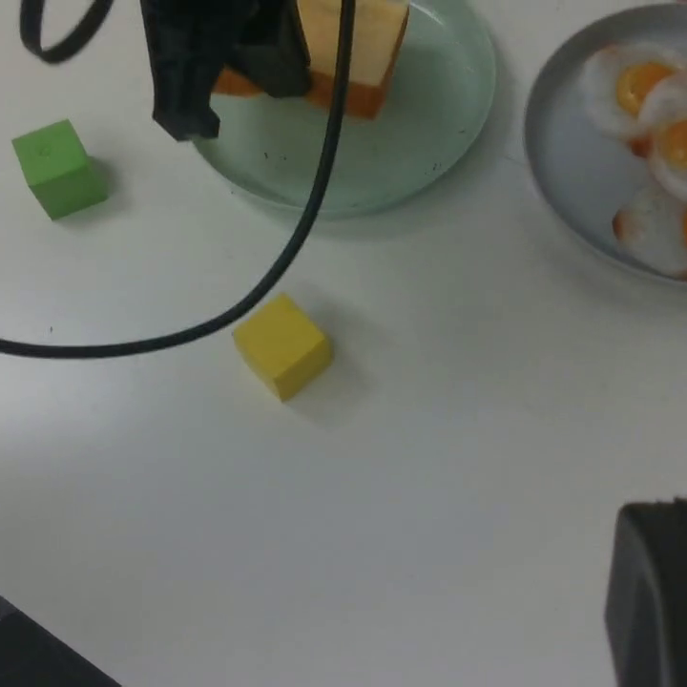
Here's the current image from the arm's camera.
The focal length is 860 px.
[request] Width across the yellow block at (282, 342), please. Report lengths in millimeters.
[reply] 46
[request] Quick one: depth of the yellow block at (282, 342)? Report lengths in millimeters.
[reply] 430
